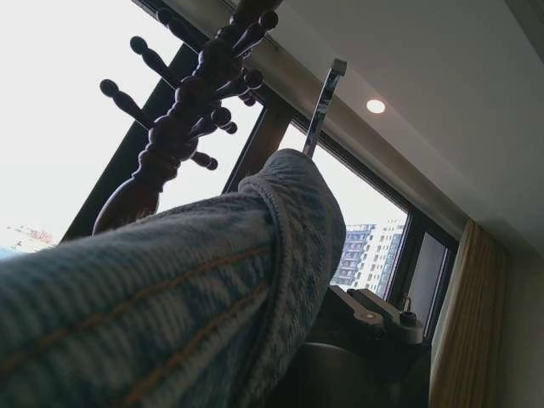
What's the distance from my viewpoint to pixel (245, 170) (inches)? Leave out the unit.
62.4

